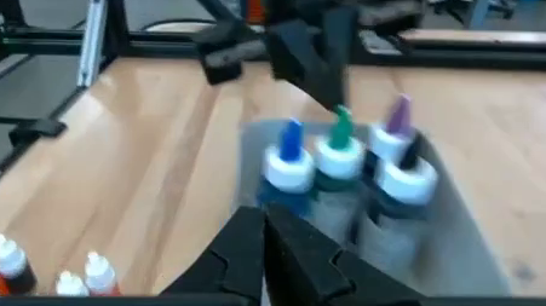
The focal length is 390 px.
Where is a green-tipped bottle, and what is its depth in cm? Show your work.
Pixel: (338, 188)
Edge pixels: (316, 173), (360, 177)
Apparent size = √((360 − 316)² + (177 − 173)²) = 44 px
True size ≈ 2.7 cm
Distance from the camera = focal length × true size / apparent size = 390 × 2.7 / 44 = 23.9 cm
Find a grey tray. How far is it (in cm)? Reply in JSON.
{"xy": [457, 271], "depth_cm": 22.8}
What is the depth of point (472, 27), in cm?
221.3
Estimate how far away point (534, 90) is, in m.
0.511
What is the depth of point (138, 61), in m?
0.626
